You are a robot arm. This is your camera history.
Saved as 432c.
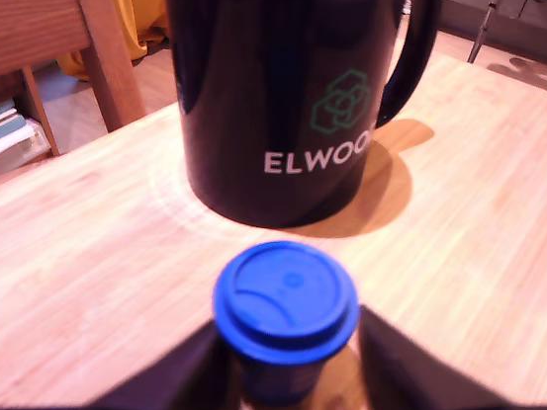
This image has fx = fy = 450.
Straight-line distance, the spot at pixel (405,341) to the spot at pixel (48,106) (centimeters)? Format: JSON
{"value_cm": 155.0}

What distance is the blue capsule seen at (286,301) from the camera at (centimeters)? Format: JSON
{"value_cm": 10.4}

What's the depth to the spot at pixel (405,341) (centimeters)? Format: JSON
{"value_cm": 10.1}

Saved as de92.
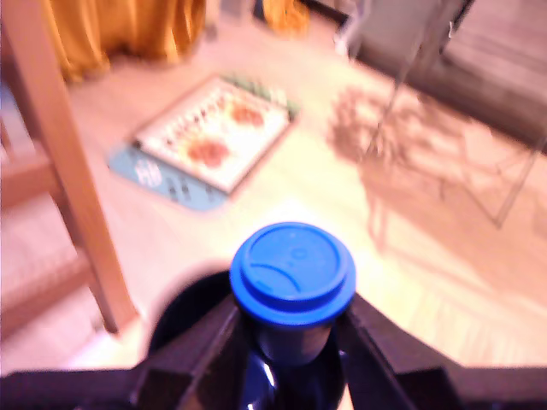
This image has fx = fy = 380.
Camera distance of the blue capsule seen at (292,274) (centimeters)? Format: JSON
{"value_cm": 10.2}

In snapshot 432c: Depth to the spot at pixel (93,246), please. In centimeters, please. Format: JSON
{"value_cm": 16.9}

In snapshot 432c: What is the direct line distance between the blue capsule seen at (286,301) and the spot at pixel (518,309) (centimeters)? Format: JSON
{"value_cm": 10.1}

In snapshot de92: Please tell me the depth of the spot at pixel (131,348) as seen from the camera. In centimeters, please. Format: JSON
{"value_cm": 23.7}

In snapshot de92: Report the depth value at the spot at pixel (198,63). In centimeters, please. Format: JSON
{"value_cm": 174.9}

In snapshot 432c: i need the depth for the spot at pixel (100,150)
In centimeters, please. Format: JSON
{"value_cm": 21.1}

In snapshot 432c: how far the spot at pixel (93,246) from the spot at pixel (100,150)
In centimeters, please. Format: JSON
{"value_cm": 6.0}

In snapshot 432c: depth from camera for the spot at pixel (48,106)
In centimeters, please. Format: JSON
{"value_cm": 142.3}

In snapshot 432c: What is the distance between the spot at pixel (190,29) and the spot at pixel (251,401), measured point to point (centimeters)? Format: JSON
{"value_cm": 11.4}

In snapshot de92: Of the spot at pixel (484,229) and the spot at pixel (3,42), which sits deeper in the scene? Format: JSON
{"value": "spot at pixel (484,229)"}

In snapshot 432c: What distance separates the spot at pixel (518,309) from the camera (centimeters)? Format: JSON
{"value_cm": 15.8}

